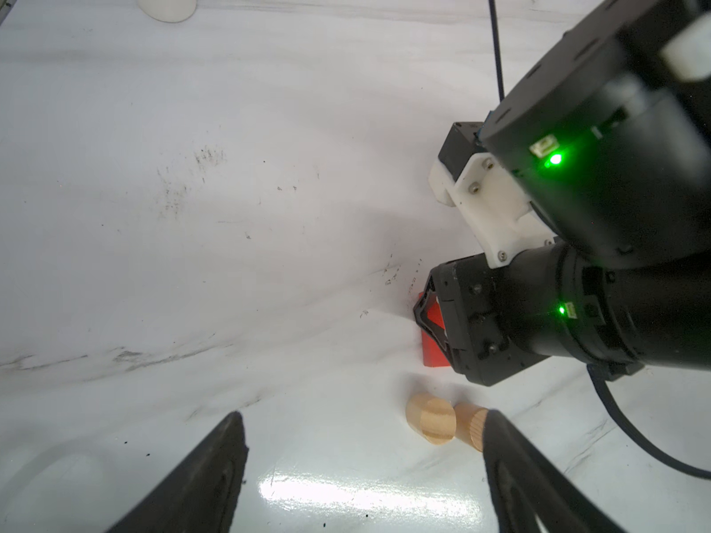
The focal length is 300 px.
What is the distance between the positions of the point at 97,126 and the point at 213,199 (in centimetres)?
10.5

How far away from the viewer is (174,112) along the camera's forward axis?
262 mm

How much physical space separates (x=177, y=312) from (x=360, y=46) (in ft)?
1.007

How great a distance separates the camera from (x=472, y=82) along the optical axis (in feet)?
1.139

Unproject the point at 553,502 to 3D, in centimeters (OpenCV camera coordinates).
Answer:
(4.1, 4.5, 6.1)

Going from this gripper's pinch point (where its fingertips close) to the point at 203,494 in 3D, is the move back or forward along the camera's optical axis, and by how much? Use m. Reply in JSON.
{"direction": "back", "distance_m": 0.021}

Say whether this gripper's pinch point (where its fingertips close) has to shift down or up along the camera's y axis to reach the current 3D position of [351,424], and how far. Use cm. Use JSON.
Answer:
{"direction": "down", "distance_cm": 6.7}

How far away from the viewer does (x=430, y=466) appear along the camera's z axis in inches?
9.62

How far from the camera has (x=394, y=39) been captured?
335 millimetres

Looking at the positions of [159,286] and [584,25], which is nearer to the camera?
[584,25]

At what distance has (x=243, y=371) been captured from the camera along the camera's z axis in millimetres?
231

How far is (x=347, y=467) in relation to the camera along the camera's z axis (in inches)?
9.12

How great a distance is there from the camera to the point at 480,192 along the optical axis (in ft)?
0.622

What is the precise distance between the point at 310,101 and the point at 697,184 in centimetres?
29.0

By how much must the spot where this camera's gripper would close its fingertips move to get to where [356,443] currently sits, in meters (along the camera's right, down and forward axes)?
(-0.002, 0.080, 0.141)

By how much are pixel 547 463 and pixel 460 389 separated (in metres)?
0.207

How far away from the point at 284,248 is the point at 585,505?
0.232m

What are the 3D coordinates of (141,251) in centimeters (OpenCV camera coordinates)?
(-16.3, -1.1, 23.3)

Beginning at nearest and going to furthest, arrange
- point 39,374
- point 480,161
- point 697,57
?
point 697,57 < point 480,161 < point 39,374

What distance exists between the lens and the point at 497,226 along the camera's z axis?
0.576ft

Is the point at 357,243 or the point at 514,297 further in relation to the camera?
the point at 357,243

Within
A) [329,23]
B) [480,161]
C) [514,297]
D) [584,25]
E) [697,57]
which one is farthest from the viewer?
[329,23]

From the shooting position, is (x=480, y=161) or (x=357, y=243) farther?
(x=357, y=243)

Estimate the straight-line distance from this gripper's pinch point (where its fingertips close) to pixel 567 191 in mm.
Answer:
91

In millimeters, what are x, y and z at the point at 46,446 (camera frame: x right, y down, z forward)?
(-194, 106, 198)

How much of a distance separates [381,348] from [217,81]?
10.65 inches

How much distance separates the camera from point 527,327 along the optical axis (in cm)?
15.4
